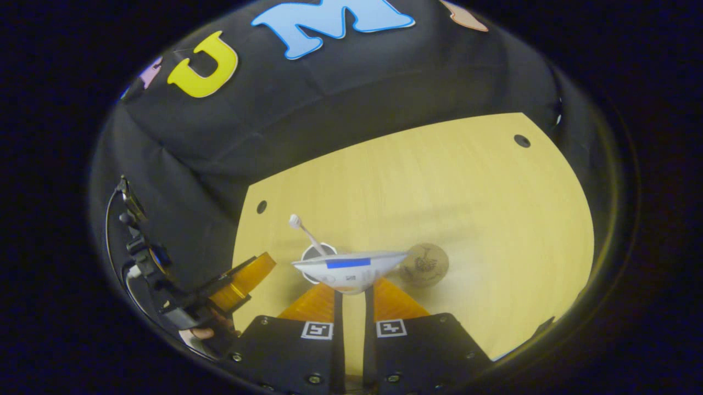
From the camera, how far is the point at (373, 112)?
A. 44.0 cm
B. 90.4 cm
A. 44.0 cm
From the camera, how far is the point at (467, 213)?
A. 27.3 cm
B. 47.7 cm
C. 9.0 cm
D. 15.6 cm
A. 27.3 cm
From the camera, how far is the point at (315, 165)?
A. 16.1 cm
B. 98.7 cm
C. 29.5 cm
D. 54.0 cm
D. 54.0 cm
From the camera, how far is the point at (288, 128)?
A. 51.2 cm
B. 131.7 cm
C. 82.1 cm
A. 51.2 cm
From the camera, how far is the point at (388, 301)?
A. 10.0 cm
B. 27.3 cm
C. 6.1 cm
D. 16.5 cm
A. 10.0 cm
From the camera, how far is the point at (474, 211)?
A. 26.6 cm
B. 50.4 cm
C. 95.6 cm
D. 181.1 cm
A. 26.6 cm
